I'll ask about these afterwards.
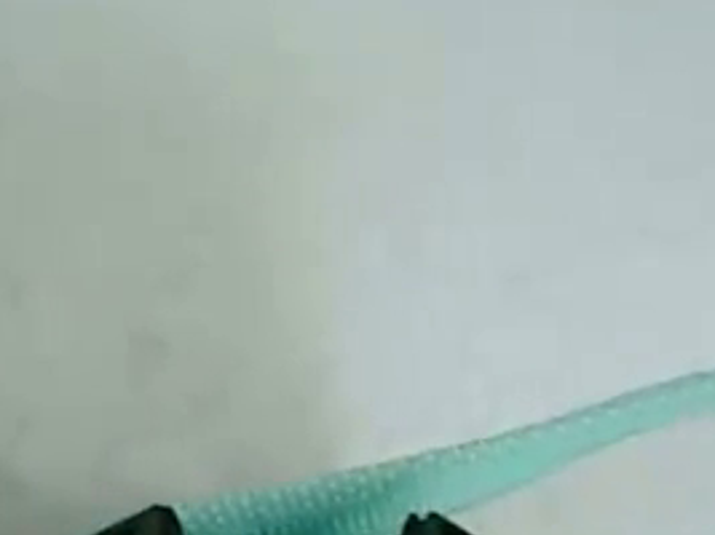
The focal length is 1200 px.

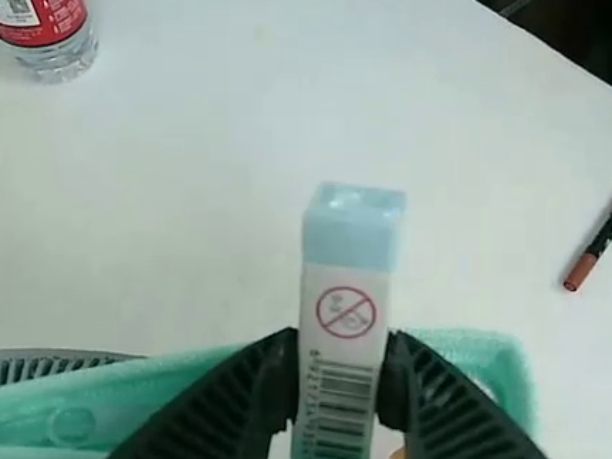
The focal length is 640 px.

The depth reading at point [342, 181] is 41.4cm.
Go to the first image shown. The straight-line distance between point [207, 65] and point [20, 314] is 8.8cm.
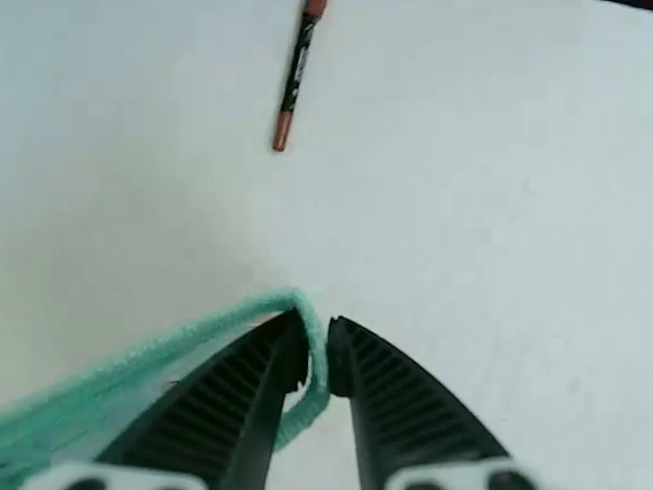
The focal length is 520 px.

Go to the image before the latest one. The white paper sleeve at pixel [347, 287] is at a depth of 12.3cm.
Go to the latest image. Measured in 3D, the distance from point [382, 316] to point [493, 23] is 23.2cm.
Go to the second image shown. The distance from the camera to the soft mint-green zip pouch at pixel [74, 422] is 14.8cm.
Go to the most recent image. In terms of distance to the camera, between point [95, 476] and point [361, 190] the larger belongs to point [361, 190].
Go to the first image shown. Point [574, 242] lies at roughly 35.3cm from the camera.
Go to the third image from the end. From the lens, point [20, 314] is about 31.2cm away.
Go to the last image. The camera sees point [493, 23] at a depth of 38.2cm.
